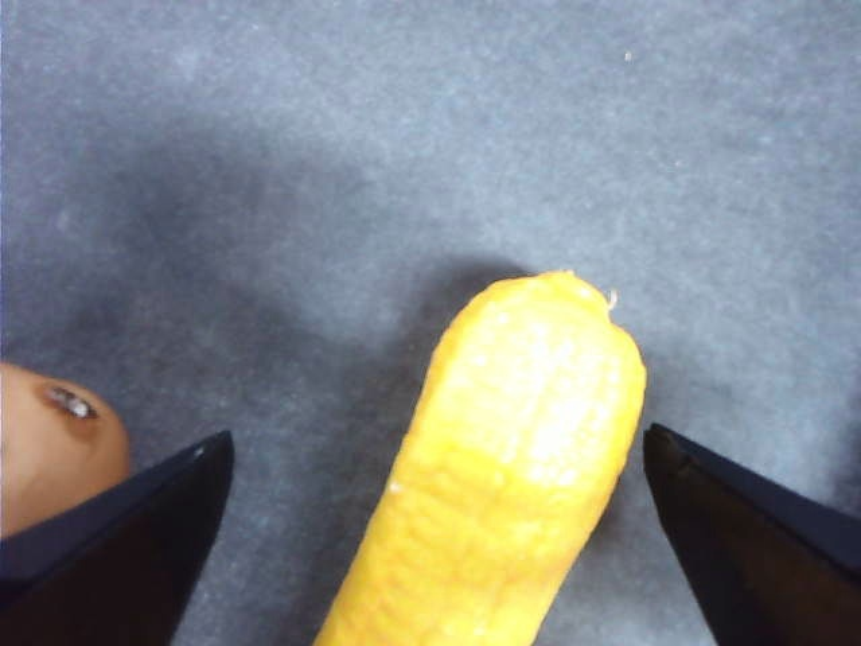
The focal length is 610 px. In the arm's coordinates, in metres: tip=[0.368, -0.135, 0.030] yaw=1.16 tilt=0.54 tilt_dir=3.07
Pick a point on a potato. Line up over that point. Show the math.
Potato: at (54, 451)
Where the gripper would land: (440, 447)
Error right in the picture: about -0.071 m
Error up in the picture: about 0.001 m
Picture right, in the arm's axes = (cos(yaw), sin(yaw)) = (cos(1.16), sin(1.16)) = (0.399, 0.917)
Picture up, in the arm's axes = (-sin(yaw), cos(yaw)) = (-0.917, 0.399)
Move = error right * picture right + error up * picture up = -0.071 * (0.399, 0.917) + 0.001 * (-0.917, 0.399) = (-0.029, -0.065) m
Goal = tip + move = (0.368, -0.135) + (-0.029, -0.065) = (0.339, -0.200) m
Distance to move = sqrt((-0.029)^2 + (-0.065)^2) = 0.071 m
Already lined up (within 0.02 m)? 0.071 >= 0.02, so no
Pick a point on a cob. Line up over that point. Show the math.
Cob: at (505, 459)
Where the gripper would land: (440, 447)
Error right in the picture: about 0.017 m
Error up in the picture: about 0.000 m
Picture right, in the arm's axes = (cos(yaw), sin(yaw)) = (cos(1.16), sin(1.16)) = (0.399, 0.917)
Picture up, in the arm's axes = (-sin(yaw), cos(yaw)) = (-0.917, 0.399)
Move = error right * picture right + error up * picture up = 0.017 * (0.399, 0.917) + 0.000 * (-0.917, 0.399) = (0.007, 0.016) m
Goal = tip + move = (0.368, -0.135) + (0.007, 0.016) = (0.375, -0.119) m
Distance to move = sqrt(0.007^2 + 0.016^2) = 0.017 m
Already lined up (within 0.02 m)? 0.017 < 0.02, so yes
